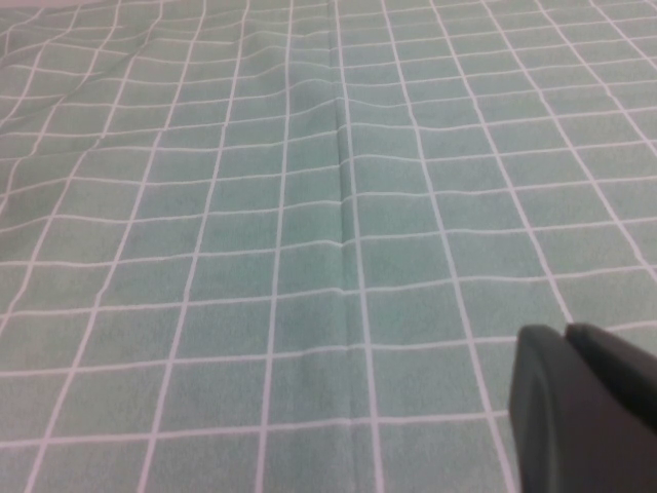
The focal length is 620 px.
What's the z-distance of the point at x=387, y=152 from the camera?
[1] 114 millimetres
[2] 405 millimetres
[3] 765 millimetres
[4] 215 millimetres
[2]
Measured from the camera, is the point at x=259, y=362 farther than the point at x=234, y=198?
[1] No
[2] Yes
[1]
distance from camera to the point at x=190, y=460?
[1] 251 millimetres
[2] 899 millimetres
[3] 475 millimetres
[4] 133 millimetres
[1]
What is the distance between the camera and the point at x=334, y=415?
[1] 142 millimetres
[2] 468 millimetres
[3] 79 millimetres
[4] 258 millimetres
[4]
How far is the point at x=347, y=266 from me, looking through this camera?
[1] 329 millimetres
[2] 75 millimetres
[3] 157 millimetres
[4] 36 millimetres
[1]
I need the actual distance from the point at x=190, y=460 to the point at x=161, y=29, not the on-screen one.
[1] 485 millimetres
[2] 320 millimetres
[1]
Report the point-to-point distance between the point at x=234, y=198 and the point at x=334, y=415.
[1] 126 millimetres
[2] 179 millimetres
[2]
